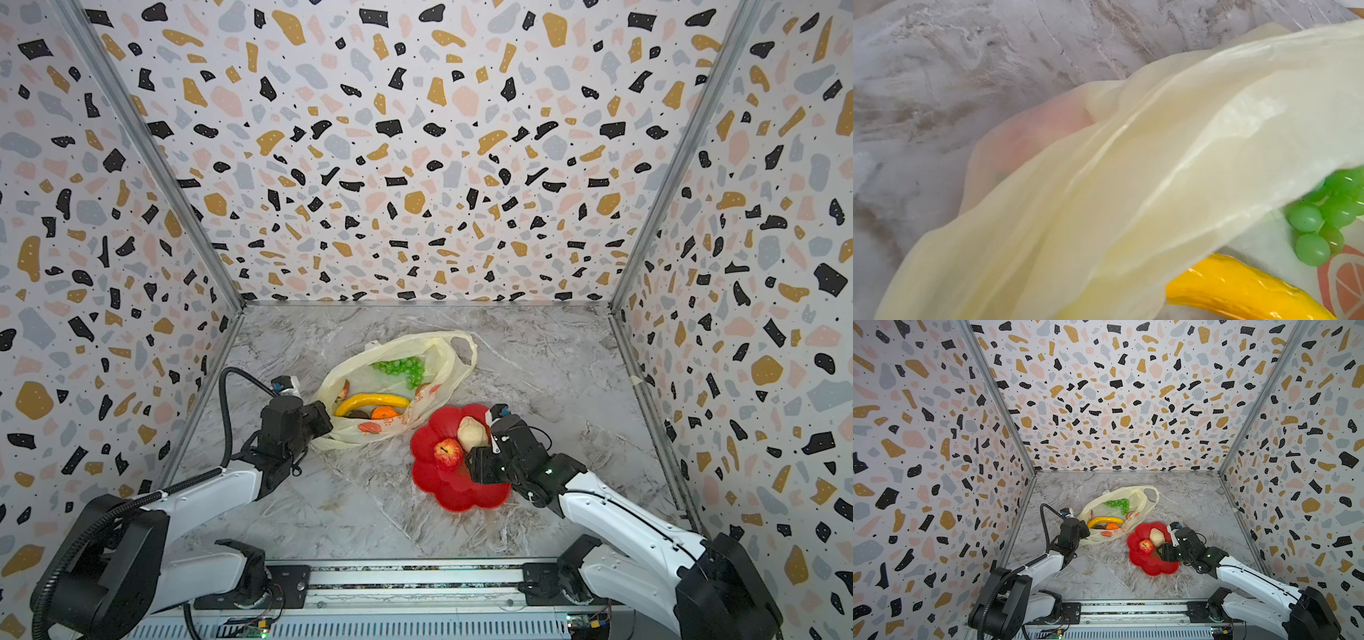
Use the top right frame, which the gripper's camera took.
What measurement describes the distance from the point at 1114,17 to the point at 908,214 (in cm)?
17.6

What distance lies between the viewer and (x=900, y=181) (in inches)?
6.26

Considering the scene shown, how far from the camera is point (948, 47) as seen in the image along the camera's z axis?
7.56 inches

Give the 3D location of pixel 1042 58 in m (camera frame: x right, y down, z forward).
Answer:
(-0.038, -0.053, 0.221)

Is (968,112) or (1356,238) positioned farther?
(1356,238)

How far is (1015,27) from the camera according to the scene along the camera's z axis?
0.719 ft

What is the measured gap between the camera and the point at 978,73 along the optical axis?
7.71 inches

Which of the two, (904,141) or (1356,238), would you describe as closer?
(904,141)

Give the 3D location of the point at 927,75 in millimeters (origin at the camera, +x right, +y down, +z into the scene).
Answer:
(-87, -38, 181)

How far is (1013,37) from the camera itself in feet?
0.707

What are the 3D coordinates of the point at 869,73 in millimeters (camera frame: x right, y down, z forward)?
(-107, -36, 167)

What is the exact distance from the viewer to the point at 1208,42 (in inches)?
12.14

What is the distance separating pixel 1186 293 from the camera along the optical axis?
0.611 ft

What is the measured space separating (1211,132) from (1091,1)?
0.603ft

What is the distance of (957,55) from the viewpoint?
19.3 centimetres

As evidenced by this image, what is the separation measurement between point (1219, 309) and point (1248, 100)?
12.4 cm

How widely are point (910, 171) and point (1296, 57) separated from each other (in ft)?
0.484

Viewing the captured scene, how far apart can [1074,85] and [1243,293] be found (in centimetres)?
13.0

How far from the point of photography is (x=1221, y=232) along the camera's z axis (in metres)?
0.105
